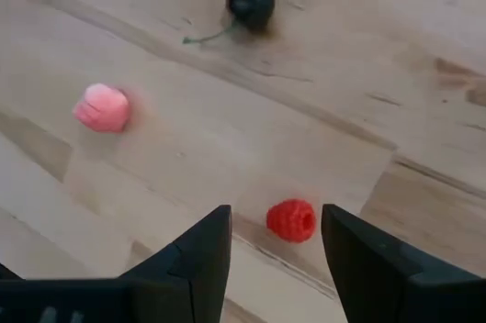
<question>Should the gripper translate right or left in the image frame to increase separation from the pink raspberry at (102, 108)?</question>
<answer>Right.</answer>
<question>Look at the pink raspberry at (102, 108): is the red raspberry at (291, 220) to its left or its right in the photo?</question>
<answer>Right.</answer>
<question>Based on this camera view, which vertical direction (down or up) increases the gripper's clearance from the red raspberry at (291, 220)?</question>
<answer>Up.</answer>
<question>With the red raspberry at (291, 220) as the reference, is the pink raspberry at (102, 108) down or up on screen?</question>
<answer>Up.</answer>
